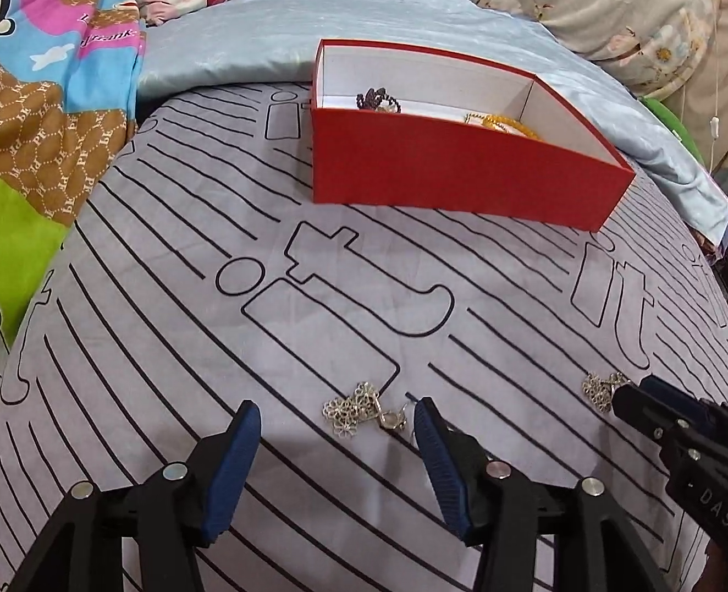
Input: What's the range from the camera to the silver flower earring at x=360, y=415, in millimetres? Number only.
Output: 136
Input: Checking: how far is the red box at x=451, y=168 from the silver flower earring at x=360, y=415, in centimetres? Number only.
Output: 14.3
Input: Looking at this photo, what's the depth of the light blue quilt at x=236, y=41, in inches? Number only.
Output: 12.6
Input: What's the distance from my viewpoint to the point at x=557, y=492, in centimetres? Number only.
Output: 6.7
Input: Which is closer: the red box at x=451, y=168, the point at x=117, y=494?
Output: point at x=117, y=494
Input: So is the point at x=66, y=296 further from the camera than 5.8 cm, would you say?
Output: yes
